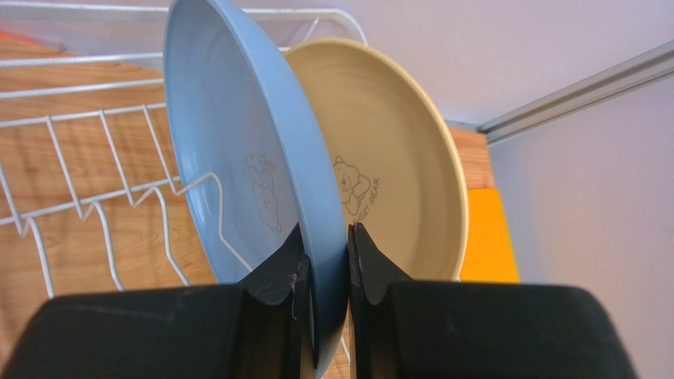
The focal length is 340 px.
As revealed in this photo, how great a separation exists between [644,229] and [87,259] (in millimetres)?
581

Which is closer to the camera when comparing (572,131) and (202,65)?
(202,65)

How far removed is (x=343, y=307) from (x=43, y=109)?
275 millimetres

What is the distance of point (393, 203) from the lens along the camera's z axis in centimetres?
21.0

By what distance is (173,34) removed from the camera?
181mm

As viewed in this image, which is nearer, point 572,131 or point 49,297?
point 49,297

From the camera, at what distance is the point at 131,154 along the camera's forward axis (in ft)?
0.890

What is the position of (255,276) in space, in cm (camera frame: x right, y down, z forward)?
(-2.0, 2.2, 8.6)

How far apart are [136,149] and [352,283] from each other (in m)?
0.259

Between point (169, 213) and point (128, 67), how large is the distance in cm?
13.0

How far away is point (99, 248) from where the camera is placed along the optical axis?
0.245 meters

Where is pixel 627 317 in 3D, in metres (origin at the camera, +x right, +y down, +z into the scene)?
(0.371, 0.162, 0.422)

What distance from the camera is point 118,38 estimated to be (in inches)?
10.77

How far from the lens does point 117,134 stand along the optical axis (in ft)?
0.883

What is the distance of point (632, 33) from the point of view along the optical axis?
0.356 m

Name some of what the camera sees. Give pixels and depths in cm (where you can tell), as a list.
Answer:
- cream-tan plate (395, 166): 20.5 cm
- white wire dish rack (87, 189)
- blue plate (237, 158): 20.6 cm

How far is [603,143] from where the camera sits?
0.444 m

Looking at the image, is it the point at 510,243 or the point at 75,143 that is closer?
the point at 75,143
